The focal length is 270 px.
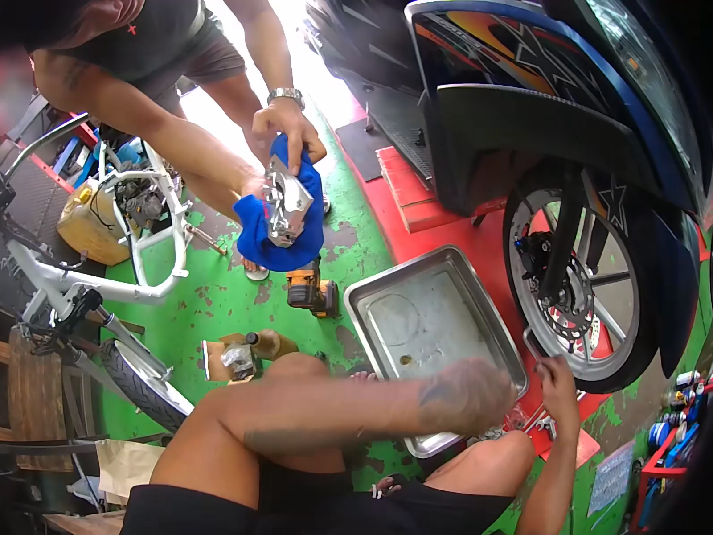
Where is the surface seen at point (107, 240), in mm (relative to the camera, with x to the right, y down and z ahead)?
(-1193, -144, 909)

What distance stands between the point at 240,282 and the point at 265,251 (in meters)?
0.666

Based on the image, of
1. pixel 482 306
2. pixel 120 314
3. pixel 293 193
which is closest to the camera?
pixel 293 193

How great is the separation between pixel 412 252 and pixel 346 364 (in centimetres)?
38.8

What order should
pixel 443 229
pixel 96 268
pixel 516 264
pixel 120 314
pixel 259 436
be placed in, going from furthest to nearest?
pixel 96 268
pixel 120 314
pixel 443 229
pixel 516 264
pixel 259 436

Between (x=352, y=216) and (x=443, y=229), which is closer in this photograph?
(x=443, y=229)

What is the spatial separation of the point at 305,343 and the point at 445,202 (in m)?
0.604

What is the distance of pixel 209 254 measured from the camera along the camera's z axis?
104.0 cm

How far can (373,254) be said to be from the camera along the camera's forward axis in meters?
0.947

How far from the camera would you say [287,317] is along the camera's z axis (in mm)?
895

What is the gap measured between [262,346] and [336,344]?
10.04 inches

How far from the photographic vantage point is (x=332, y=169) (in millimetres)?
1145

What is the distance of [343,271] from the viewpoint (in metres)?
0.922

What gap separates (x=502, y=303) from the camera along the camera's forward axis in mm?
654

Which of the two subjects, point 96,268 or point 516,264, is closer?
point 516,264

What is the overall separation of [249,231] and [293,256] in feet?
0.259

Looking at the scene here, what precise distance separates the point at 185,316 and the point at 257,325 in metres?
0.359

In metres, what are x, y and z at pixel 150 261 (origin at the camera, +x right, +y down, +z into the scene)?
(-1.010, -0.037, 1.069)

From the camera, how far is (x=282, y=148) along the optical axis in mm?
363

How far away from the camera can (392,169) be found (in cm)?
67.6

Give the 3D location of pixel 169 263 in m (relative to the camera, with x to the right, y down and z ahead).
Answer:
(-0.910, -0.026, 1.112)

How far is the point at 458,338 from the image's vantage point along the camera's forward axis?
647 mm

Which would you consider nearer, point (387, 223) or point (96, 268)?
point (387, 223)
